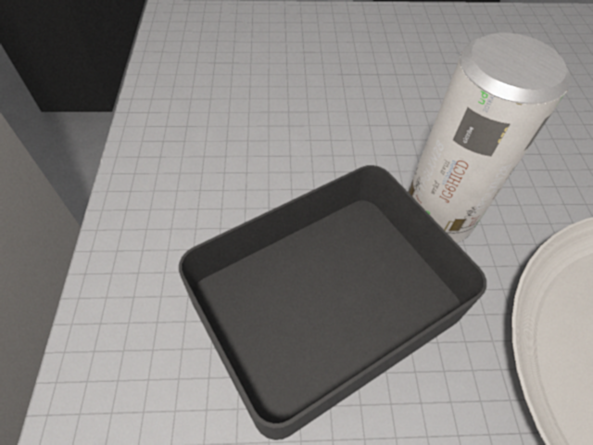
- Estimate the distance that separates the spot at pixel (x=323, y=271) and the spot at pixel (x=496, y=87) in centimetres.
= 15.1
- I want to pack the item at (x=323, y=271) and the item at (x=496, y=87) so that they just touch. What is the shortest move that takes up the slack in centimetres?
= 0.6
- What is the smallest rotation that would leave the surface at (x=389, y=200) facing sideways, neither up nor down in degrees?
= 0
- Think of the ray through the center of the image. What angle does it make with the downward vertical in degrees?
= 34
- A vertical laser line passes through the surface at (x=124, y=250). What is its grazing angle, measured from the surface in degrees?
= 90
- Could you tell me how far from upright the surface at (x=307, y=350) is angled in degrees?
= 90
